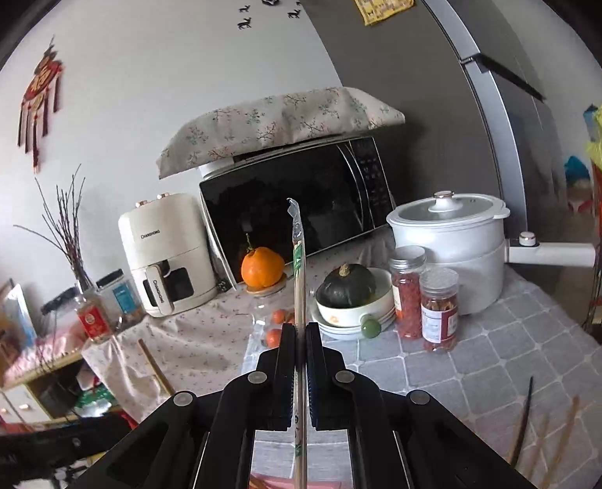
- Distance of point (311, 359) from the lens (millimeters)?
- It's roughly 83 mm from the lens.
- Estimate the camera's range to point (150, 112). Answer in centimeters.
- That's 66.2 cm.
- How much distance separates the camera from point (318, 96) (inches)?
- I'd say 19.6 in.
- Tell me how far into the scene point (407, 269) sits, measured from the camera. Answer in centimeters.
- Looks like 31.5 cm.
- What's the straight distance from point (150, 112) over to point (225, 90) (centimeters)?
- They're about 29.0 cm apart.
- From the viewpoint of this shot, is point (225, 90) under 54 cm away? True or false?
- False.
